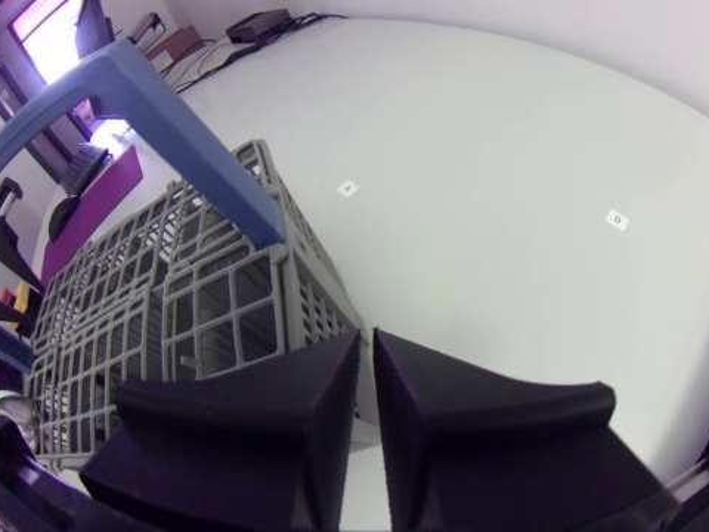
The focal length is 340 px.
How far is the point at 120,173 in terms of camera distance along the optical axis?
21.94 inches

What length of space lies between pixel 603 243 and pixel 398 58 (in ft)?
1.28

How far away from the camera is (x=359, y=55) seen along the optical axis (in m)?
0.47

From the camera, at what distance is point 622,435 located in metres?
0.13

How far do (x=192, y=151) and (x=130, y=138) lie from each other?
0.85 meters

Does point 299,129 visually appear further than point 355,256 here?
Yes

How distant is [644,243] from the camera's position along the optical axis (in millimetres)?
180

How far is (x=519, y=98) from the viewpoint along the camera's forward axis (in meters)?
0.30

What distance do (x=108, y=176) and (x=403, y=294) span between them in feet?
2.35

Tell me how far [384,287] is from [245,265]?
0.14 metres

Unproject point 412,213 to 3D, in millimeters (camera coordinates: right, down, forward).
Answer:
(46, -42, 263)

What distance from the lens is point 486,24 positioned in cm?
41.0

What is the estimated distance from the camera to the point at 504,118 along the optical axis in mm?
289

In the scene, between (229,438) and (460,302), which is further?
(460,302)

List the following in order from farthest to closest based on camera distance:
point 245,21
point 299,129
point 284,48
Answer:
point 245,21 > point 284,48 > point 299,129

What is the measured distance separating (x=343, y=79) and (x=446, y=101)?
0.589ft

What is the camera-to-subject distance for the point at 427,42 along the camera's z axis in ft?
1.43

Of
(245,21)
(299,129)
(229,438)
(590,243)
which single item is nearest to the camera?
(229,438)

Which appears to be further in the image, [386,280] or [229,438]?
[386,280]

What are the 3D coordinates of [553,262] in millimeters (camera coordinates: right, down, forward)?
(136, -1, 202)

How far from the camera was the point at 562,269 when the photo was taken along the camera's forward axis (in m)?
0.20

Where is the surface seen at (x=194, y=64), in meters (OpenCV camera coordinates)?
(-0.549, -0.665, 0.887)

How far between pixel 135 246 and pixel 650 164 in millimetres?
400
